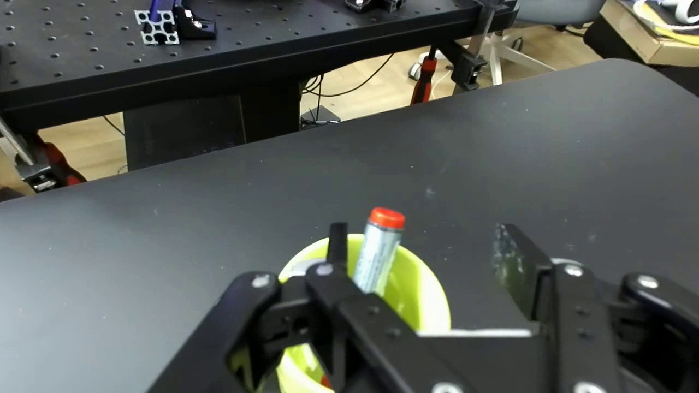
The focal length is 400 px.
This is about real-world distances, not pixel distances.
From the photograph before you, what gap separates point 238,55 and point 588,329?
370 mm

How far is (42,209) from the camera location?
0.319 meters

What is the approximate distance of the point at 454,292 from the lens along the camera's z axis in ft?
1.007

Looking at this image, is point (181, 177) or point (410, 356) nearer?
point (410, 356)

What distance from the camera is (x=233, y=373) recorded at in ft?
0.274

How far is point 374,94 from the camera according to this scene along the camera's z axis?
1.738 m

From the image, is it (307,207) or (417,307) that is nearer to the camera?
(417,307)

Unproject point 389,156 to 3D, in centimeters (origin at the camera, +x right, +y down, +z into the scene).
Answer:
(3.7, -4.2, 39.9)

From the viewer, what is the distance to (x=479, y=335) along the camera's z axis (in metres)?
0.097

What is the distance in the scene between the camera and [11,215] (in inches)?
12.31

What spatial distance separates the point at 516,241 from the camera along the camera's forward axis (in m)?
0.145

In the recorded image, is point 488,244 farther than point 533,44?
No

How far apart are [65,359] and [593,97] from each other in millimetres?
591

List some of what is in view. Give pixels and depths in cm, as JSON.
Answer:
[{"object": "perforated black bench", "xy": [229, 49], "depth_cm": 37.3}, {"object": "mug cup", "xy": [423, 295], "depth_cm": 21.1}, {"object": "marker", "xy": [376, 258], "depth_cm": 20.1}]

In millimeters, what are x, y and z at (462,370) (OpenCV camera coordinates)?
(23, 36, 84)

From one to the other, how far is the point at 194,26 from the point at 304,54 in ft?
0.348

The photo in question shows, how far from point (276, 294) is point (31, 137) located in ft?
1.150

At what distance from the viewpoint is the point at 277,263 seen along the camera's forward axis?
308 millimetres
